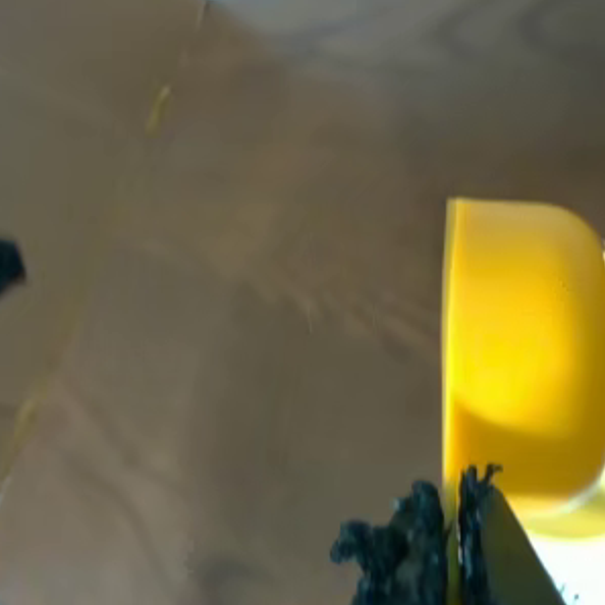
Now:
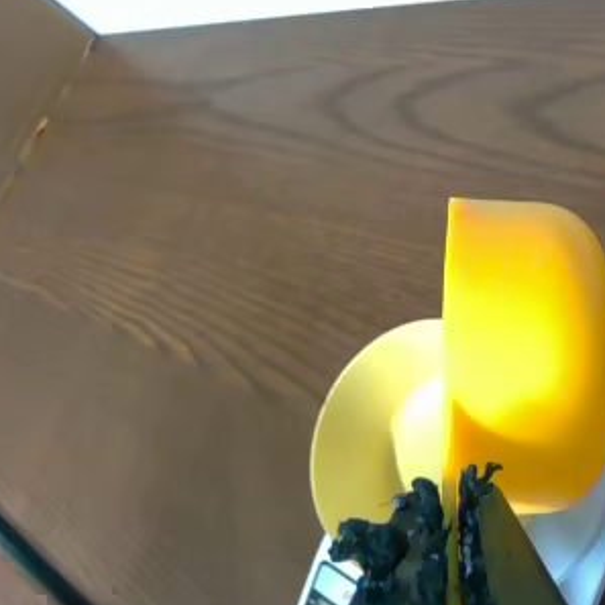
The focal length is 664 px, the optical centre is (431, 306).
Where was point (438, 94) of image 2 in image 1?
[565, 6]
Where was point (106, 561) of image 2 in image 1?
[251, 512]
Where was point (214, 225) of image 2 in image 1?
[333, 174]
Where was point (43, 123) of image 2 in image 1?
[165, 92]
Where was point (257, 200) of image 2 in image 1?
[375, 145]
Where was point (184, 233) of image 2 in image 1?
[304, 185]
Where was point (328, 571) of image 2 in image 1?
hidden
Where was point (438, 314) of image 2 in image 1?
hidden
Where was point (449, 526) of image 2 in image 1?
on the gripper
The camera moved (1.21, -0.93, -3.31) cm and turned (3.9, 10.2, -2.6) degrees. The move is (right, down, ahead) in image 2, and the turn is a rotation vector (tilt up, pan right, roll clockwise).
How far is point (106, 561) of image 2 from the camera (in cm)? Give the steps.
Same point in image 1: (251, 512)
Lens distortion: small
Without the rotation = (251, 512) rotated by (-3.9, -10.2, 2.6) degrees = (98, 567)
Parallax in x = 98 - 106 = -8 px, too small to triangulate
Depth by eye: about 49.2 cm
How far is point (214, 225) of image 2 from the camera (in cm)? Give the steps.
Same point in image 1: (333, 174)
Lens distortion: small
Without the rotation = (333, 174) rotated by (-3.9, -10.2, 2.6) degrees = (215, 209)
Parallax in y = 209 - 225 = -16 px
Pixels from centre = 209 - 306 = -97 px
Depth = (focal length * move down - pixels from centre * move ahead) / parallax = (664 * (-0.93) - (-97) * (-3.31)) / (-16) = (-617.52 - 321.07) / (-16) = -938.59 / (-16) = 58.7 cm
